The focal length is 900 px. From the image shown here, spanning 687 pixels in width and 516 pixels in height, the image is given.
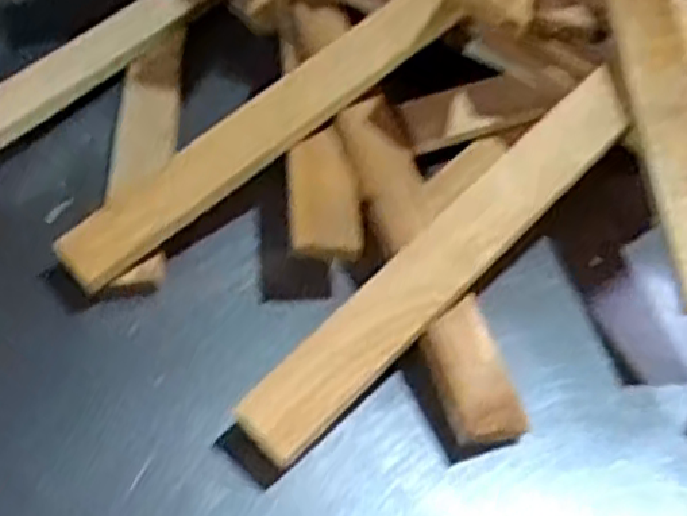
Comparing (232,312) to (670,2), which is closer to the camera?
(232,312)

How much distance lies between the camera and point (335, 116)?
2.398 ft

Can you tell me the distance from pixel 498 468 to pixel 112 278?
1.000 feet

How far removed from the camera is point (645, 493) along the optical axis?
588mm

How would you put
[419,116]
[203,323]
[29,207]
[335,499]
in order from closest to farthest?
[335,499] → [203,323] → [29,207] → [419,116]

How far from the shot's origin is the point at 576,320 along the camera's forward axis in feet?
2.283

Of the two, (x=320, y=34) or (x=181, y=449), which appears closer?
(x=181, y=449)

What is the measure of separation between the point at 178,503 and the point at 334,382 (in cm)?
12.8

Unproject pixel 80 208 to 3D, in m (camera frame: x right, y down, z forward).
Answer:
(-0.216, -0.040, 0.737)

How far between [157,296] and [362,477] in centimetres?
20.1

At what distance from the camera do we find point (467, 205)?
63.2cm

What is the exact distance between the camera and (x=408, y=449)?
0.605m

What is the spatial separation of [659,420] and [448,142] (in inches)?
12.74

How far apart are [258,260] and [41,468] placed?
8.94 inches

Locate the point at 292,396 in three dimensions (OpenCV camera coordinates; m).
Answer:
(-0.034, 0.091, 0.591)

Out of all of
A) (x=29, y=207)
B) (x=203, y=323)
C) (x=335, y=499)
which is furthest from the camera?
(x=29, y=207)

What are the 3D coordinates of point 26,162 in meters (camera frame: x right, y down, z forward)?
(-0.275, -0.083, 0.779)

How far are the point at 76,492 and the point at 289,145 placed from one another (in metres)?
0.311

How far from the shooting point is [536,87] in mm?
800

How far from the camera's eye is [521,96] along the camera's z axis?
81.1 cm

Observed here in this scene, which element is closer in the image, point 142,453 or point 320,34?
point 142,453

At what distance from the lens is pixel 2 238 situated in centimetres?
72.3

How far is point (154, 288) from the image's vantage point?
2.193ft
